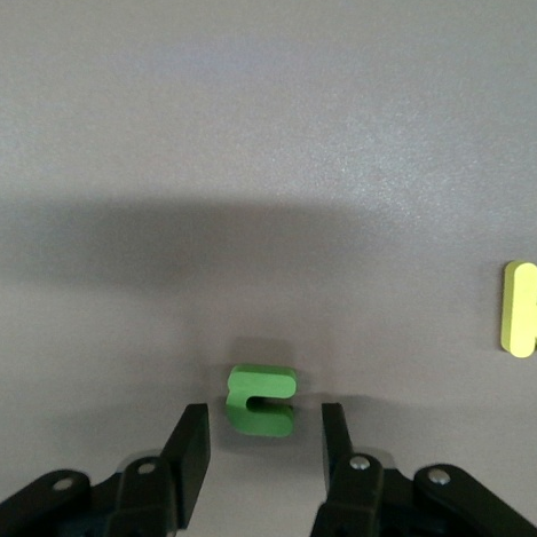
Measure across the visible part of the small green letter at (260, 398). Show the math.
Real size: about 2.5 cm
Opposite edges: (257, 435), (263, 366)
Apparent size = sqrt((263 - 257)^2 + (435 - 366)^2) = 69 px
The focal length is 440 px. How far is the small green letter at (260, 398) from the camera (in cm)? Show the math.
Distance = focal length * real size / apparent size = 440 * 2.5 / 69 = 15.9 cm
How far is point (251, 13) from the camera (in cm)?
14.6
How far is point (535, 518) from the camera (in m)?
0.168
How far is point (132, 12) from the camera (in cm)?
14.5
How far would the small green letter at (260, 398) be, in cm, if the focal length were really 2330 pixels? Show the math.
Distance = focal length * real size / apparent size = 2330 * 2.5 / 69 = 84.4 cm
